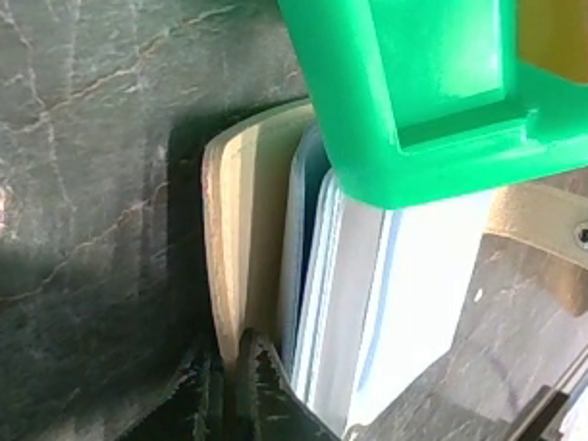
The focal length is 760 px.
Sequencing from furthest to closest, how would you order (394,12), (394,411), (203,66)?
(394,411), (203,66), (394,12)

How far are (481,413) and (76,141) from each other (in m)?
0.34

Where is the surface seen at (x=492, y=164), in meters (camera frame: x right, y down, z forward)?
(0.027, -0.008, 0.107)

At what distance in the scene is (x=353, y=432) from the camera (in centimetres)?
23.5

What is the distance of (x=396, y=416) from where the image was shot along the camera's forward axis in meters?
0.28

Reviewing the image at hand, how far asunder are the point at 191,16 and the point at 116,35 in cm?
1.6

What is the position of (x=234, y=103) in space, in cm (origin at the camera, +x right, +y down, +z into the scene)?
(-1.1, -2.0, 13.3)

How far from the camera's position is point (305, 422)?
9.7cm

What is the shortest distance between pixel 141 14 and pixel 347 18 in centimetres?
3.4

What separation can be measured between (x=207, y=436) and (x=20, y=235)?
0.04 metres

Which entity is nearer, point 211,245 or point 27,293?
point 27,293

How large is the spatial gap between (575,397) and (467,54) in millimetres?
660

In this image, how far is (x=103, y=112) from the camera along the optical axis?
10.8 cm

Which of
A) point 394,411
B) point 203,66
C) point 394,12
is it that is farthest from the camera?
point 394,411

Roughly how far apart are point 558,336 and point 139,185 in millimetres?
460

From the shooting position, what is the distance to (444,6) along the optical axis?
0.326 feet

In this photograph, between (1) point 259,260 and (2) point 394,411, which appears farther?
(2) point 394,411

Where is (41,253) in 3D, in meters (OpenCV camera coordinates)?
(-0.036, 0.005, 0.106)

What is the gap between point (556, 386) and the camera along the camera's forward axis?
59.6 centimetres

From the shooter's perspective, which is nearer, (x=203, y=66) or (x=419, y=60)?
(x=419, y=60)

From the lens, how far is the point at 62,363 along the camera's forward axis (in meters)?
0.12

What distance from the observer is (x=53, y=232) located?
0.11 meters

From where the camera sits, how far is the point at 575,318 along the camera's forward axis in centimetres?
56.3
